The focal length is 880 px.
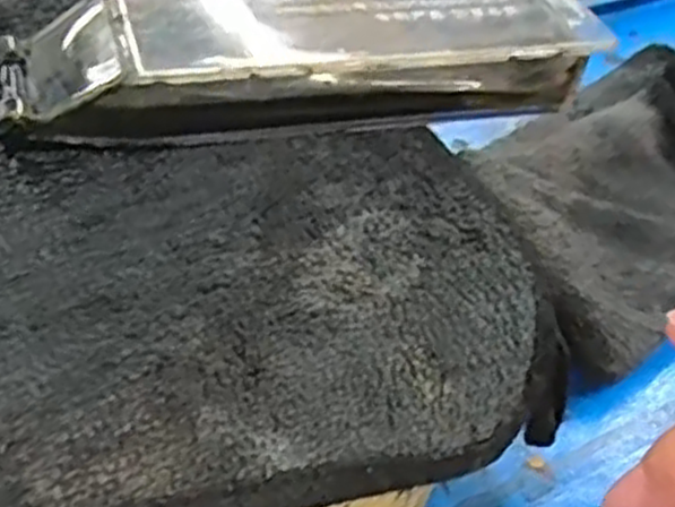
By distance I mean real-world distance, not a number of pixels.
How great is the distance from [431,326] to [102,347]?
6.1 centimetres

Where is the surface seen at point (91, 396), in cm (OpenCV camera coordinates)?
(-4.0, 2.3, 14.0)

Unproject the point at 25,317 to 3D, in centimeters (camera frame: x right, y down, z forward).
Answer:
(-5.7, 1.2, 15.9)

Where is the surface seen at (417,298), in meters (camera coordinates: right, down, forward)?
(0.016, 0.009, 0.172)

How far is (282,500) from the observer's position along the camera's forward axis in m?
0.145

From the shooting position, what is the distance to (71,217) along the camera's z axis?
0.182m

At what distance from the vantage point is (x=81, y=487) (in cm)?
13.2

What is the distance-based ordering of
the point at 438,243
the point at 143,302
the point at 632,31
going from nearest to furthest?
the point at 143,302 → the point at 438,243 → the point at 632,31

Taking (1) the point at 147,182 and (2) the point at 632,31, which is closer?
(1) the point at 147,182

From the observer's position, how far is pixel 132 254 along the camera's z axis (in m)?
0.173

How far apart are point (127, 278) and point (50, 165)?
0.144ft

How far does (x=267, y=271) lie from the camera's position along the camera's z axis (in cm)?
17.0

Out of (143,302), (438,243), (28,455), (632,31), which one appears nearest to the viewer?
(28,455)

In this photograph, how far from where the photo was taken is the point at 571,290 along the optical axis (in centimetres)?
24.1

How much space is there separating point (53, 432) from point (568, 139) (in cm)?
20.4

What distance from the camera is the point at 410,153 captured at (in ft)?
0.695

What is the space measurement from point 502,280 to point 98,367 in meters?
0.083

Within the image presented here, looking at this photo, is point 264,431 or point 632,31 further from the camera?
point 632,31

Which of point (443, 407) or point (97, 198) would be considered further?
point (97, 198)

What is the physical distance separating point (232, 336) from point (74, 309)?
3.0 centimetres

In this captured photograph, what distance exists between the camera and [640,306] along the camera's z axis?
245 millimetres

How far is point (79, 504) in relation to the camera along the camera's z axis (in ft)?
0.430
